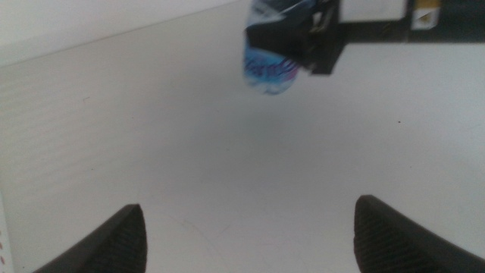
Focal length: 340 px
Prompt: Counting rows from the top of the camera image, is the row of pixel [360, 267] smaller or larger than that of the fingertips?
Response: Larger.

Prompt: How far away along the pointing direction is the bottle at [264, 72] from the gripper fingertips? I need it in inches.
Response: 9.3 inches.

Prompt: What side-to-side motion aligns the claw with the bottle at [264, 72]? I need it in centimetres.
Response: Right by 1.9 centimetres.

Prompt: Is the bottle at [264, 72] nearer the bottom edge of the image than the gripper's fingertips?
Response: No.

